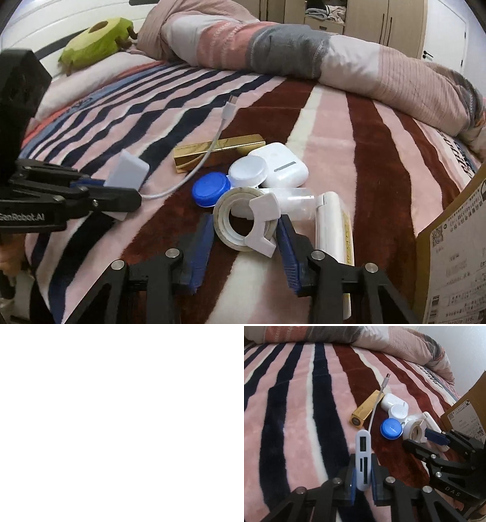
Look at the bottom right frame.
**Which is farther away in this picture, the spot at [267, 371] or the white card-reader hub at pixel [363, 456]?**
The spot at [267, 371]

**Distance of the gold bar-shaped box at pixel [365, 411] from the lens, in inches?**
6.3 inches

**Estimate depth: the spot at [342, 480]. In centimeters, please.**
7.8 centimeters

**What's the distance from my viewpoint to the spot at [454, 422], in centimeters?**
23.2 centimeters

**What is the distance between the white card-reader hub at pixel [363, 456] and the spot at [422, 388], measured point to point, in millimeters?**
321 millimeters

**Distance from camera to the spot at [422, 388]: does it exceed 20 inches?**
No

